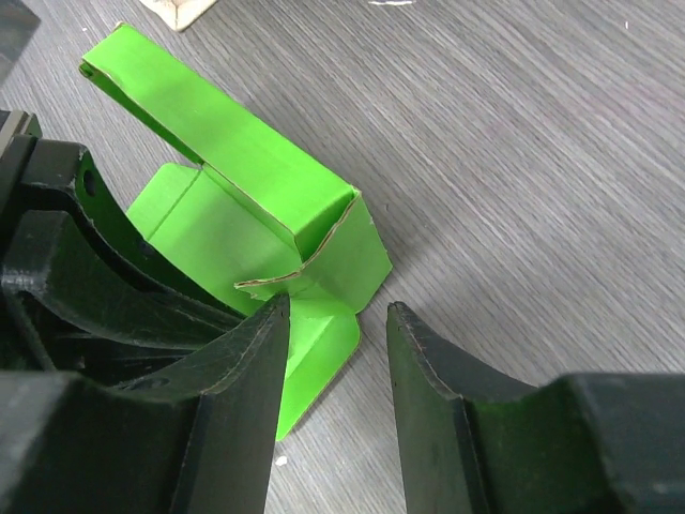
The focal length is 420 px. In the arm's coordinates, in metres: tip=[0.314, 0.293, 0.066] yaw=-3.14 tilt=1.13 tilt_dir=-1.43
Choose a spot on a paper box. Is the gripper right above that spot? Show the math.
Paper box: at (258, 222)
Spot straight below the gripper: (366, 319)
Error right in the image ≈ -0.058 m
Error up in the image ≈ 0.051 m
Image right, in the arm's axes = (cos(yaw), sin(yaw)) = (cos(-3.14), sin(-3.14)) = (-1.000, -0.002)
Image up, in the arm's axes = (-sin(yaw), cos(yaw)) = (0.002, -1.000)
Move = error right × image right + error up × image up = -0.058 × (-1.000, -0.002) + 0.051 × (0.002, -1.000) = (0.058, -0.051) m
New position = tip + move = (0.314, 0.293) + (0.058, -0.051) = (0.372, 0.242) m
Distance to move = √(0.058² + (-0.051)²) = 0.077 m
Lined up (within 0.02 m)? 0.077 ≥ 0.02, so no
